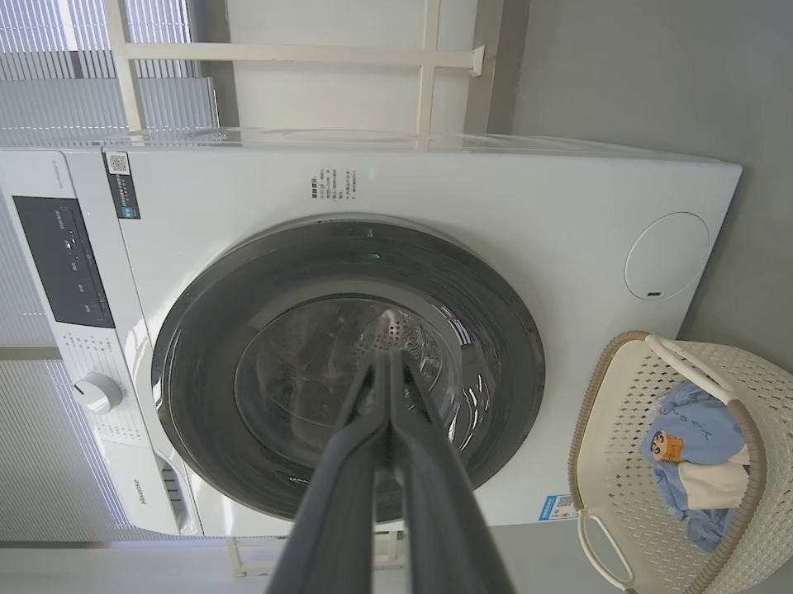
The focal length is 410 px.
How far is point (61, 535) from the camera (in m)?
1.91
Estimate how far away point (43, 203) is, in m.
0.40
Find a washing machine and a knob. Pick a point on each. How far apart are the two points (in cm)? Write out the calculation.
Washing machine: at (249, 254), depth ≈ 37.8 cm
Knob: at (99, 394), depth ≈ 49.3 cm
Gap across the image ≈ 27.0 cm
Depth gap = 49.3 − 37.8 = 11.5 cm
Distance = √(gap across the image² + depth gap²) = √(27.0² + 11.5²) = 29.3 cm
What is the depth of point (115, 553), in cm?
194.0
